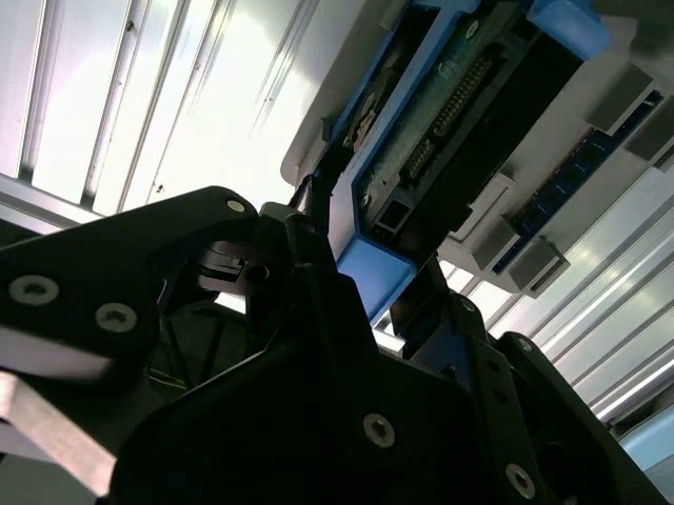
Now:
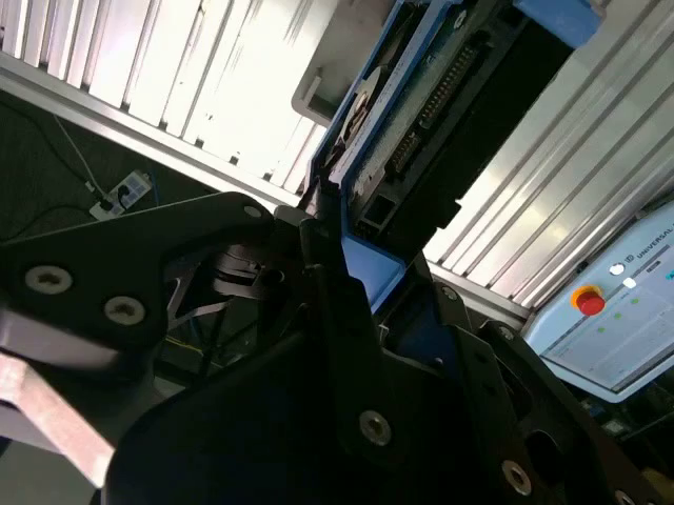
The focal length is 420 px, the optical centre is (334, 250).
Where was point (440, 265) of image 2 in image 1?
hidden
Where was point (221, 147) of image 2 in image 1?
hidden
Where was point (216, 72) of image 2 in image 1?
[163, 123]
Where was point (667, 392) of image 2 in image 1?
out of view
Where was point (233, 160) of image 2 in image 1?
hidden
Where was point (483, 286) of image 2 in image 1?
hidden
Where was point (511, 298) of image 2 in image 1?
hidden
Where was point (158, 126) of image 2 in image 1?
[82, 201]
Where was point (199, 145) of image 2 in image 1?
hidden
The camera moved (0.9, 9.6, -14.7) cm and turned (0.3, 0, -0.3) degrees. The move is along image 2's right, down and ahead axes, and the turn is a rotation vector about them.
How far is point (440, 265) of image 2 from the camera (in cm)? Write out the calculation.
In image 1: hidden, so can't triangulate
Depth by eye ≈ 53.2 cm
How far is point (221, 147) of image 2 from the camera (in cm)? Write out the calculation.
In image 1: hidden, so can't triangulate
Depth by eye ≈ 44.7 cm
